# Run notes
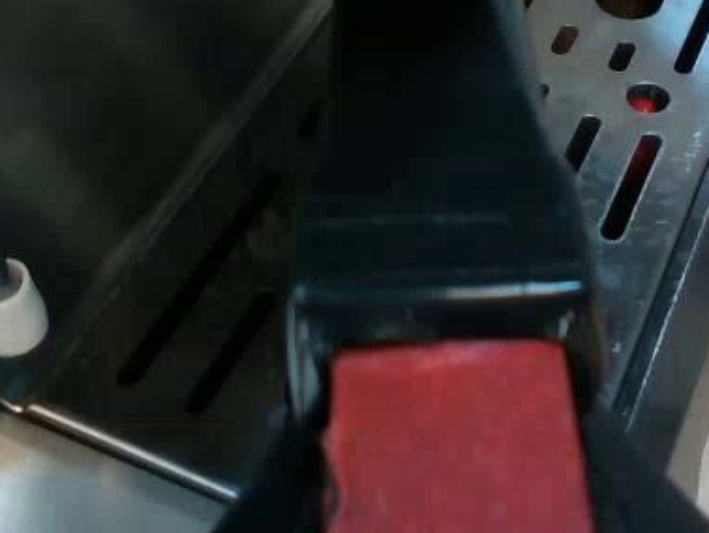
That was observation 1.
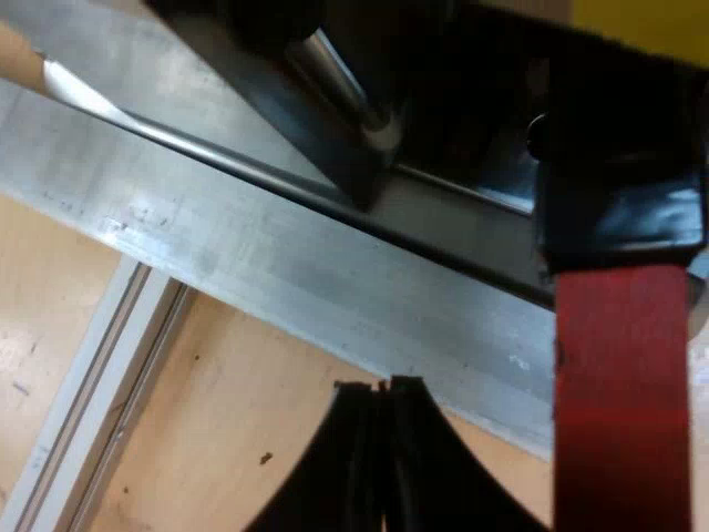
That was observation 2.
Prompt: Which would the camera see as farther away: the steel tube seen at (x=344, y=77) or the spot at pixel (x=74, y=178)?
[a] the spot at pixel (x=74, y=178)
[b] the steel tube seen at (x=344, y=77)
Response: a

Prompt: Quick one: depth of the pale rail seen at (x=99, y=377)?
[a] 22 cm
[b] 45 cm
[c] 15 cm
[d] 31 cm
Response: d

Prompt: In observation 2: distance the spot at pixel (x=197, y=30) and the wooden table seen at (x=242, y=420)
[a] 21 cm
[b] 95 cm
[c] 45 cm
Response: a

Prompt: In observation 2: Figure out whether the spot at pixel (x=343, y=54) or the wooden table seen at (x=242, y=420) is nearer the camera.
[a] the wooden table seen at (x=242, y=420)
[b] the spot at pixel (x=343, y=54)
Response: b

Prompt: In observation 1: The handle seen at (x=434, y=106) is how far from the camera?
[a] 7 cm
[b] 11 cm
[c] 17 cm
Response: b

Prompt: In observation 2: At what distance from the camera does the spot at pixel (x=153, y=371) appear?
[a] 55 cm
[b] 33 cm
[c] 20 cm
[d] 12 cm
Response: b

